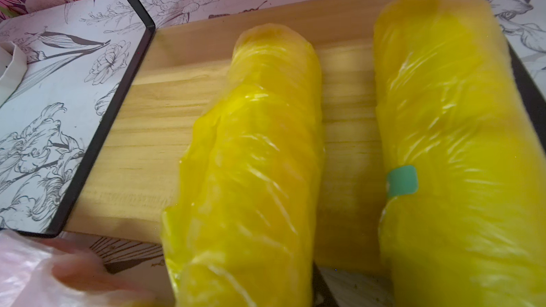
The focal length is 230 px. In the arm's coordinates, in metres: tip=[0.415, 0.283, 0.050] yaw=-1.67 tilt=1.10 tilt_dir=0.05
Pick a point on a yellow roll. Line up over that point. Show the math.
Yellow roll: pixel (486, 254)
Going straight down, the gripper lands at: (259, 251)
Error right in the image ≈ 0.072 m
Error up in the image ≈ -0.005 m
Image right, in the arm's axes = (cos(yaw), sin(yaw)) = (cos(-1.67), sin(-1.67)) = (-0.099, -0.995)
Image up, in the arm's axes = (-sin(yaw), cos(yaw)) = (0.995, -0.099)
Move = error right × image right + error up × image up = 0.072 × (-0.099, -0.995) + (-0.005) × (0.995, -0.099) = (-0.012, -0.071) m
Target = tip + move = (0.415, 0.283) + (-0.012, -0.071) = (0.403, 0.212) m
Distance to move = √((-0.012)² + (-0.071)²) = 0.072 m
Lined up already (within 0.02 m)? 0.072 ≥ 0.02, so no
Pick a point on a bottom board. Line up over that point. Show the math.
Bottom board: pixel (132, 186)
Going straight down, the gripper lands at: (259, 251)
Error right in the image ≈ -0.101 m
Error up in the image ≈ 0.044 m
Image right, in the arm's axes = (cos(yaw), sin(yaw)) = (cos(-1.67), sin(-1.67)) = (-0.099, -0.995)
Image up, in the arm's axes = (-sin(yaw), cos(yaw)) = (0.995, -0.099)
Move = error right × image right + error up × image up = -0.101 × (-0.099, -0.995) + 0.044 × (0.995, -0.099) = (0.054, 0.096) m
Target = tip + move = (0.415, 0.283) + (0.054, 0.096) = (0.469, 0.379) m
Distance to move = √(0.054² + 0.096²) = 0.110 m
Lined up already (within 0.02 m)? 0.110 ≥ 0.02, so no
